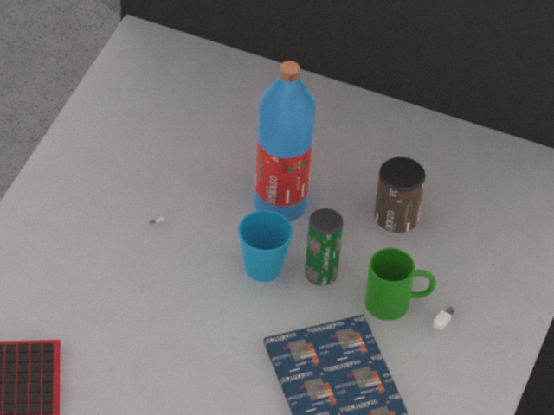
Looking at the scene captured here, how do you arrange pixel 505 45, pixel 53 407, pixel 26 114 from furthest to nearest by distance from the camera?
pixel 26 114
pixel 505 45
pixel 53 407

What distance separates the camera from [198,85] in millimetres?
3451

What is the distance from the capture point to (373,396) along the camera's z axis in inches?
118.56

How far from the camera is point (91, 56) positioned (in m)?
4.714

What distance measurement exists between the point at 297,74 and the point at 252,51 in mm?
470

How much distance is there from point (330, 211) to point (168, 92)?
0.480 m

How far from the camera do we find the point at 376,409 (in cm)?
299.6

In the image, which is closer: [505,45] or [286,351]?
[286,351]

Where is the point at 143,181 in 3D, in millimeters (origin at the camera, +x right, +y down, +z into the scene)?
(-221, -42, 3297)

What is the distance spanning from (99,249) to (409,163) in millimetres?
514

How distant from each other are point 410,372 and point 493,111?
1.795ft

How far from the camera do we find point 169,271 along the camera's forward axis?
3174 mm

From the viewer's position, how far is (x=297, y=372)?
303.5 cm

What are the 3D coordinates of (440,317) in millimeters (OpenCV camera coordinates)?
(255, 172, 3118)

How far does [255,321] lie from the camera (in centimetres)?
311.5

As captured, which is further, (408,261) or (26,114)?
(26,114)

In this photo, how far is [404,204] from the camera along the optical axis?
125.59 inches
